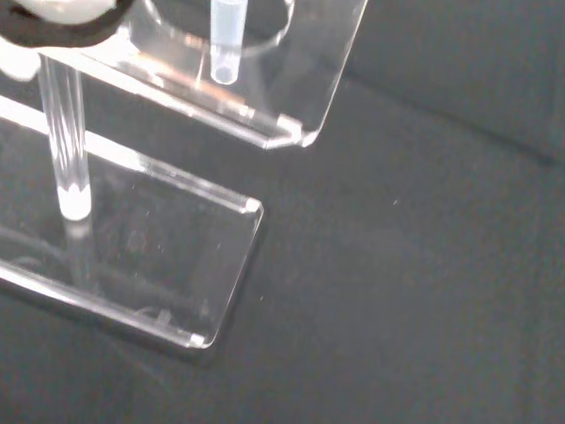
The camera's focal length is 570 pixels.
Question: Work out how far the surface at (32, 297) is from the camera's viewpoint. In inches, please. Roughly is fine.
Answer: 12 in

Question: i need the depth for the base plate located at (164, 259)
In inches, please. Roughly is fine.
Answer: 13 in

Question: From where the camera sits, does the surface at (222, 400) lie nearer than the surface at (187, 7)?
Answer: yes

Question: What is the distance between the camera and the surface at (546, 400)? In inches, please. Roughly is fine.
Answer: 14 in

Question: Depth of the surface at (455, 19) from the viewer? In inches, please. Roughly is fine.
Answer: 20 in

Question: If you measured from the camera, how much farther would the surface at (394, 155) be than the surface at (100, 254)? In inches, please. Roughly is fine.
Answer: 4 in

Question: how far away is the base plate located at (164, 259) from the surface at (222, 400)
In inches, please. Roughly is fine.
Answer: 3 in

